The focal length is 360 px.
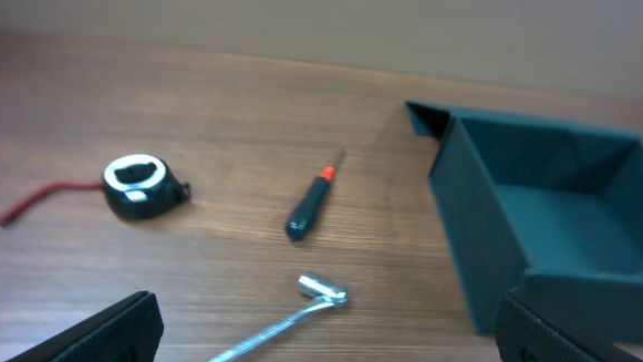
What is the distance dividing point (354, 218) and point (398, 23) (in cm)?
37.2

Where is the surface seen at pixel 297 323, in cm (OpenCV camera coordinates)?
(-1.7, 9.9, 24.8)

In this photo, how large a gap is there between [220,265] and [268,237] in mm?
45

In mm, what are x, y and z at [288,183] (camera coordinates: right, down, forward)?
(-33, 2, 359)

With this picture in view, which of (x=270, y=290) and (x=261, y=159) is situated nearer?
(x=270, y=290)

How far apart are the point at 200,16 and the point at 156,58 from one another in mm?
96

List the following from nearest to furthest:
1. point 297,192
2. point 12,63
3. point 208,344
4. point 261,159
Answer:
point 208,344 → point 297,192 → point 261,159 → point 12,63

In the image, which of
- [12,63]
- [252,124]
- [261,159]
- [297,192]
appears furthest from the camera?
[12,63]

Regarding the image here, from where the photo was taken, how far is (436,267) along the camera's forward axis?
298mm

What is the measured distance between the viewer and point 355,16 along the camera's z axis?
553mm

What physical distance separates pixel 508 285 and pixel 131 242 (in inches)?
10.86

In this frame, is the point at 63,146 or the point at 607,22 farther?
the point at 607,22

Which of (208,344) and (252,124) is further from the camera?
(252,124)

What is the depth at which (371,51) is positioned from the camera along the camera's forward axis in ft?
1.930

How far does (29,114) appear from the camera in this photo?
396 mm

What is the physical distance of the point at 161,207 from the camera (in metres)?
0.302

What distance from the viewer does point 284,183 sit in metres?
0.358

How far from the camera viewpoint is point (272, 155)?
391 millimetres

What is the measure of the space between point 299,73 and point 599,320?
1.534 ft

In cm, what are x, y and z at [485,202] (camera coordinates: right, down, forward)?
(12.4, 1.6, 26.7)

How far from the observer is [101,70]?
0.491 metres

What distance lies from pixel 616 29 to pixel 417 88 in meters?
0.333

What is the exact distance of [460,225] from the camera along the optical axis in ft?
0.992
